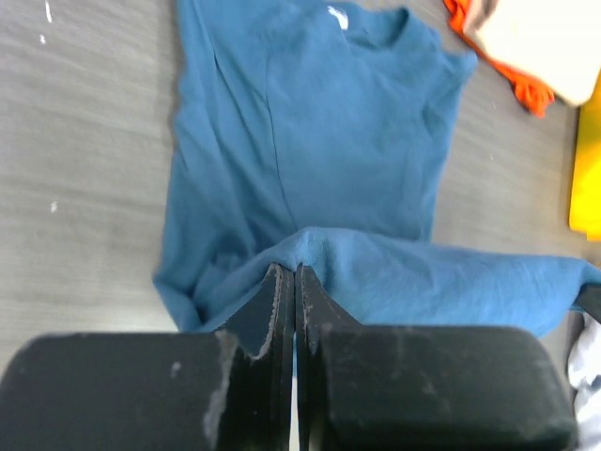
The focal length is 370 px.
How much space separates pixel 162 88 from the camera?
0.255m

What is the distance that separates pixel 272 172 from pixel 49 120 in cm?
14.8

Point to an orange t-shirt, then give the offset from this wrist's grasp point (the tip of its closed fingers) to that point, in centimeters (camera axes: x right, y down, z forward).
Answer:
(512, 79), offset (25.7, -19.6, 29.0)

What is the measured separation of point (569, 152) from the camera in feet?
1.720

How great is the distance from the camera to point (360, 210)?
0.323 meters

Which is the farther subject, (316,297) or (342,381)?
(316,297)

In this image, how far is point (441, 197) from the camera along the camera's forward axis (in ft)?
1.290

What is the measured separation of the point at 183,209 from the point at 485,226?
1.127 feet

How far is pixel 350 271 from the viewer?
16.6cm

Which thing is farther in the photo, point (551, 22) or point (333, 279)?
point (551, 22)

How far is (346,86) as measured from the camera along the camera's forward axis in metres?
0.308

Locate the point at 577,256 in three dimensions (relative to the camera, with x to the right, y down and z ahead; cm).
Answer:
(40.5, 4.2, 53.6)

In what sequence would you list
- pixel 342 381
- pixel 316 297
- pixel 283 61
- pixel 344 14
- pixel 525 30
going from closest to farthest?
pixel 342 381
pixel 316 297
pixel 283 61
pixel 344 14
pixel 525 30

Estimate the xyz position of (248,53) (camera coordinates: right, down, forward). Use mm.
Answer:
(-39, -128, 269)

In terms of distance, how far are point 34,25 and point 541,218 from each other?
22.15 inches

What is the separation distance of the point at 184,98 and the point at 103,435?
260mm

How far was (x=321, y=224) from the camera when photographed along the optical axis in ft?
0.998

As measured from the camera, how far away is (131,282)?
0.246m
